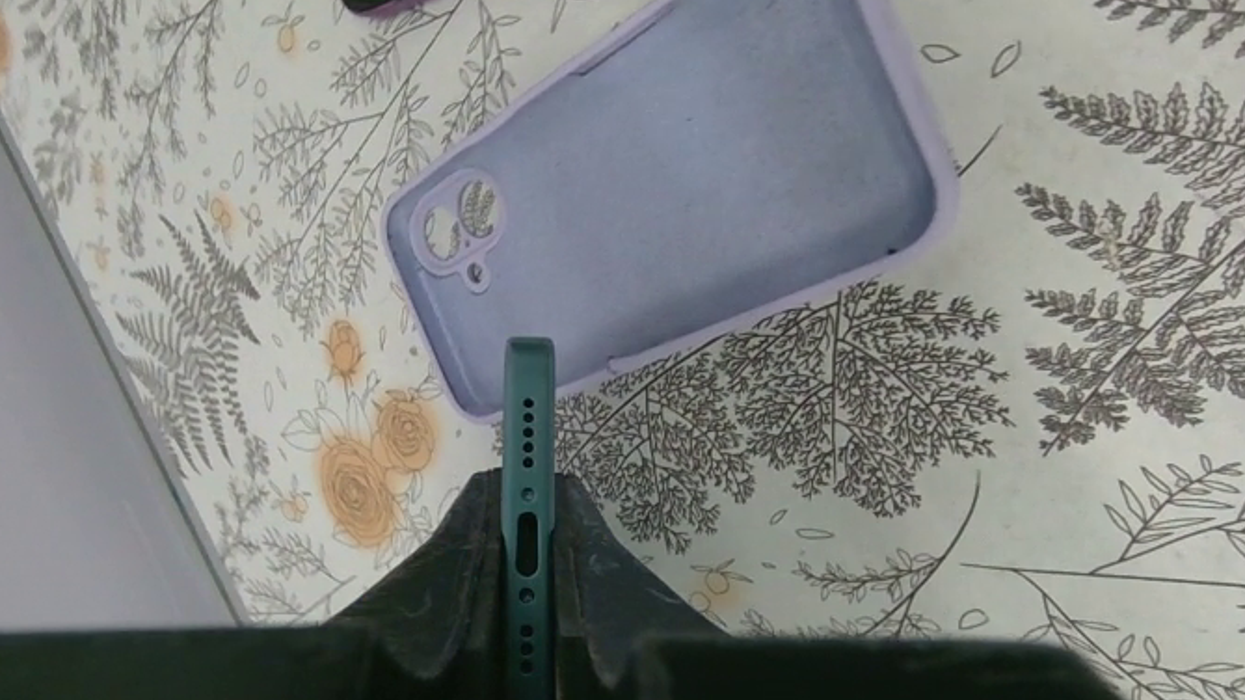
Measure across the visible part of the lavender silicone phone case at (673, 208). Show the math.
True size ≈ 7.8 cm
Edge pixels: (603, 43), (726, 330)
Size in pixels = √((726 - 603)² + (330 - 43)²) = 312 px
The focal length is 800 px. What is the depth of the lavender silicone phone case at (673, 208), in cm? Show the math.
Distance = focal length × true size / size in pixels = 800 × 7.8 / 312 = 20.0 cm
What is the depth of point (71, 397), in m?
0.470
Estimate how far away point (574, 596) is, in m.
0.088
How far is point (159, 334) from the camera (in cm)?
36.4
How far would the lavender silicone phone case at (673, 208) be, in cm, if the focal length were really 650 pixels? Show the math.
Distance = focal length × true size / size in pixels = 650 × 7.8 / 312 = 16.2 cm
